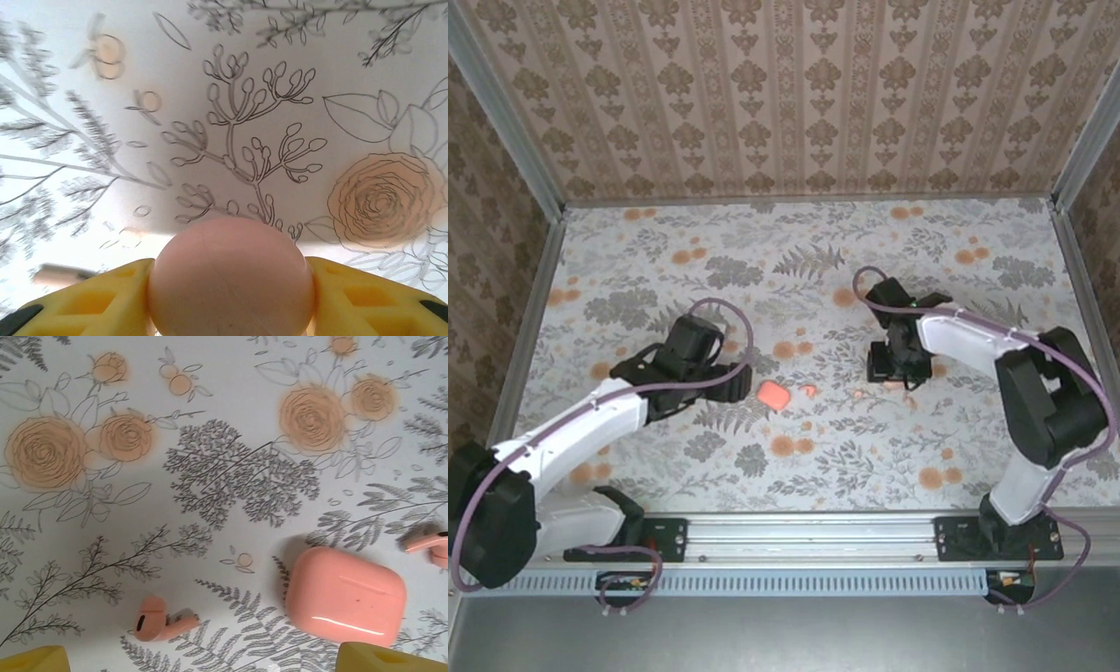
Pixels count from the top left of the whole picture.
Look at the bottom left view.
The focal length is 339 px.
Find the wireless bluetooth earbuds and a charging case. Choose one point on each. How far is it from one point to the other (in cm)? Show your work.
Wireless bluetooth earbuds: at (158, 622), depth ≈ 16.3 cm
Charging case: at (345, 603), depth ≈ 16.1 cm
Difference across the image ≈ 9.0 cm
Depth difference = 16.3 - 16.1 = 0.2 cm
Straight-line distance = √(difference across the image² + depth difference²) = √(9.0² + 0.2²) = 9.0 cm
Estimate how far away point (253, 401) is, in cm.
19.0
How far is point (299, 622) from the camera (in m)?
0.163
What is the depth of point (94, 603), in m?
0.167
